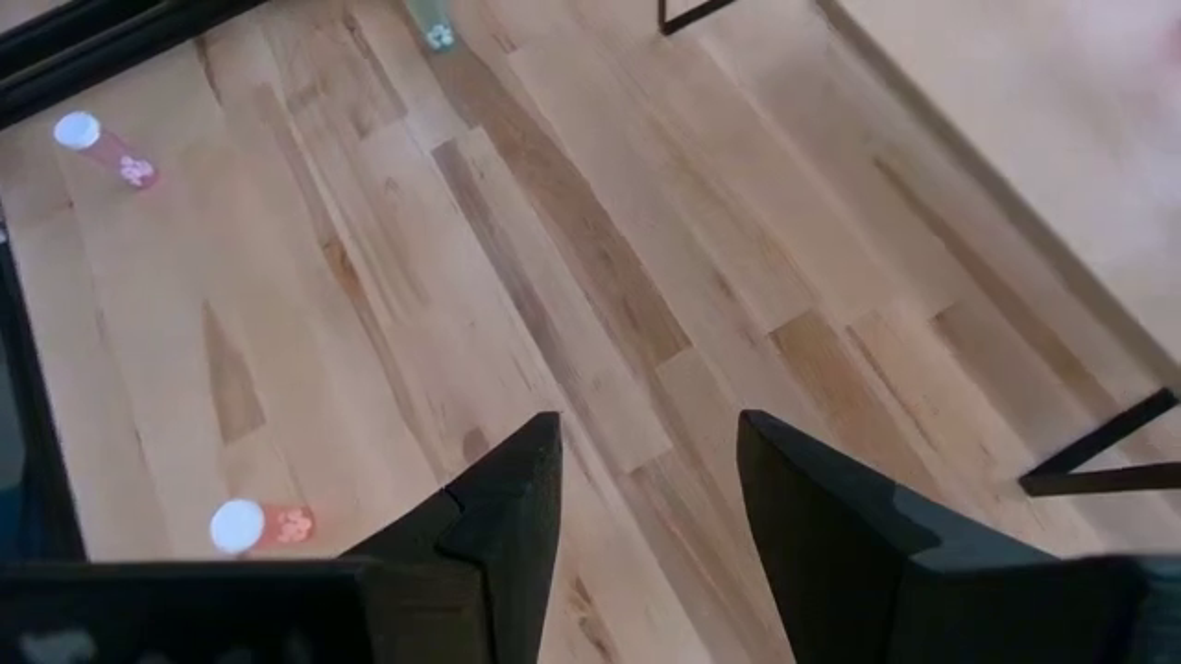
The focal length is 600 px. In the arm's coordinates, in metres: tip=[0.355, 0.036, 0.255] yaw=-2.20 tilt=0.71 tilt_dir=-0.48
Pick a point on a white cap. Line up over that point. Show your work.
White cap: at (235, 526)
Spot straight below the gripper: (675, 508)
Offset right in the image: about -0.231 m
Offset up in the image: about -0.012 m
Image right, in the arm's axes = (cos(yaw), sin(yaw)) = (cos(-2.20), sin(-2.20)) = (-0.589, -0.808)
Image up, in the arm's axes = (-sin(yaw), cos(yaw)) = (0.808, -0.589)
Move = offset right * image right + offset up * image up = -0.231 * (-0.589, -0.808) + (-0.012) * (0.808, -0.589) = (0.126, 0.194) m
New position = tip + move = (0.355, 0.036) + (0.126, 0.194) = (0.481, 0.230) m
Length of the move = sqrt(0.126^2 + 0.194^2) = 0.231 m
Lined up to begin with (within 0.02 m)? 0.231 >= 0.02, so no
